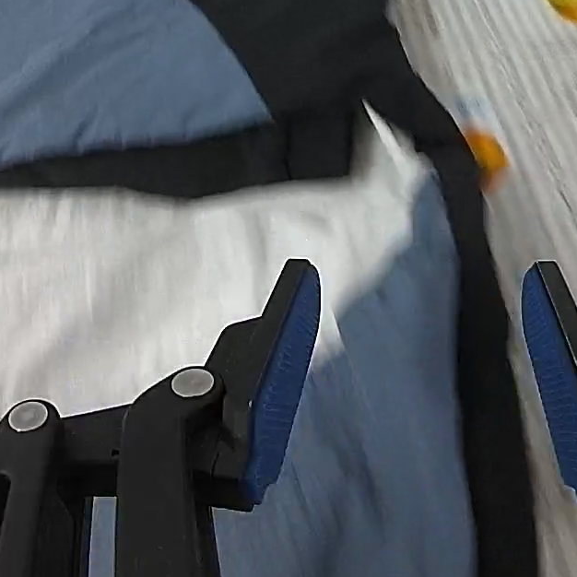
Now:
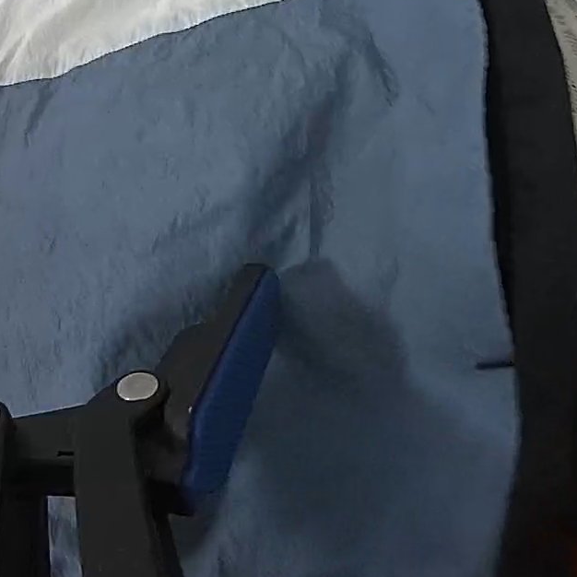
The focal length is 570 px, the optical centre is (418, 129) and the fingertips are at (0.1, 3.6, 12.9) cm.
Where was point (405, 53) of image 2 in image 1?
[399, 501]
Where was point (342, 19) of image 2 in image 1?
[334, 426]
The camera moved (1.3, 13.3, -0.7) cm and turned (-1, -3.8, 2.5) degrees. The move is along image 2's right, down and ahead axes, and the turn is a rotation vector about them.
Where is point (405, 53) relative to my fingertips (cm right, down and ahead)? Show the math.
Match in image 1: (399, 501)
Lens distortion: too large to triangulate
Estimated depth ≈ 15.9 cm
Right of the camera = (x − centre x) × depth / focal length = (405 − 418) × 15.9 / 570 = -0.4 cm
Down from the camera = (y − centre y) × depth / focal length = (53 − 129) × 15.9 / 570 = -2.1 cm
From the fingertips = (right, down, depth) − fingertips = (-0.4, -2.1, 15.9) − (0.1, 3.6, 12.9) = (-0.5, -5.7, 3.0) cm
Would closing now pinch that exact spot? no
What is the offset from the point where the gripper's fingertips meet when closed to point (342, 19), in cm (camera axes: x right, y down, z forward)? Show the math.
Match in image 1: (334, 426)
Lens distortion: too large to triangulate
Estimated depth ≈ 18.0 cm
Right of the camera = (x − centre x) × depth / focal length = (342 − 418) × 18.0 / 570 = -2.4 cm
Down from the camera = (y − centre y) × depth / focal length = (19 − 129) × 18.0 / 570 = -3.5 cm
From the fingertips = (right, down, depth) − fingertips = (-2.4, -3.5, 18.0) − (0.1, 3.6, 12.9) = (-2.5, -7.1, 5.1) cm
Would closing now pinch that exact spot? no
